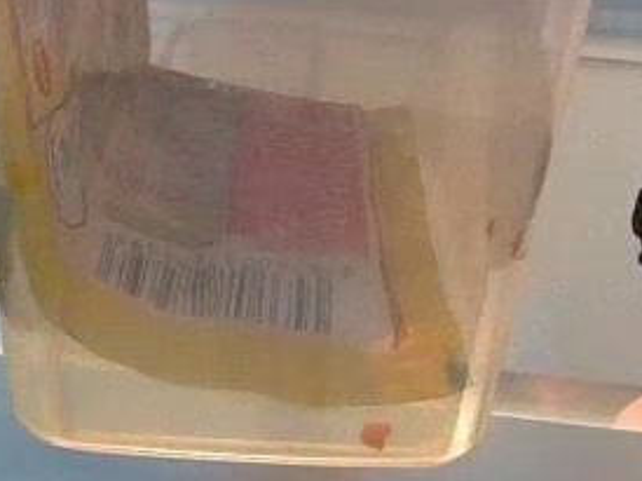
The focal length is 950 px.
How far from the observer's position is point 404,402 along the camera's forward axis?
0.107 meters

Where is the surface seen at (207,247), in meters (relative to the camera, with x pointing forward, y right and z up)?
(0.094, -0.011, -0.001)

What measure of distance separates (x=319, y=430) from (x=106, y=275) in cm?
3.1

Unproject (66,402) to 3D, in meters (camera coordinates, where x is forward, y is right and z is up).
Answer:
(0.104, -0.027, -0.017)

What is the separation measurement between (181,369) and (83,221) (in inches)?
0.83

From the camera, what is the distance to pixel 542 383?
0.365ft

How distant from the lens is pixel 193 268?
9.5cm

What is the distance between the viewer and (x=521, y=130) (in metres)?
0.086

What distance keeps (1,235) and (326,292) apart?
33 millimetres

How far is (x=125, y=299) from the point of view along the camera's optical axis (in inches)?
3.80

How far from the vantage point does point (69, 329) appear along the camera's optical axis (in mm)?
98

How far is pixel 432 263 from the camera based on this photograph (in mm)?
97

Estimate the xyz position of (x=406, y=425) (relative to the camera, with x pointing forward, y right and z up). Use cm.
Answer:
(10.9, 0.9, -2.0)

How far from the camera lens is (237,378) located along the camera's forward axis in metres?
0.103

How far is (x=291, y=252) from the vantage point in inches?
3.76
